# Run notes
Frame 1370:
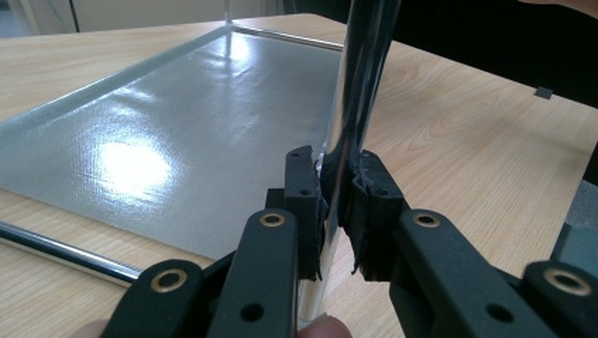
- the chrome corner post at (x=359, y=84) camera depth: 76mm
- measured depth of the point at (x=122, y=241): 179mm
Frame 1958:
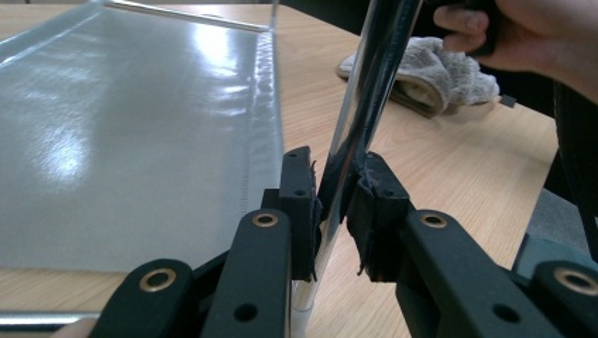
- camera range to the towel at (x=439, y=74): 346mm
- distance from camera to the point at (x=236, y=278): 57mm
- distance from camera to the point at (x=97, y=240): 161mm
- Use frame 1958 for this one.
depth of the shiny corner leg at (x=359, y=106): 79mm
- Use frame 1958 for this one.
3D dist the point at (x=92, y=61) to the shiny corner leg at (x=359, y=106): 341mm
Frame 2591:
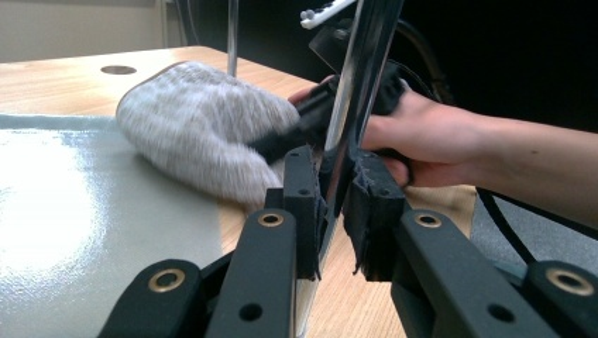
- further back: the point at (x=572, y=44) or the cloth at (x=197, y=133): the point at (x=572, y=44)
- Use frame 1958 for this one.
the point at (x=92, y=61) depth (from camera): 313mm
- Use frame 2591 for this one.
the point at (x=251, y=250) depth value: 63mm
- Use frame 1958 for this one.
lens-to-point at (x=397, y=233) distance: 79mm
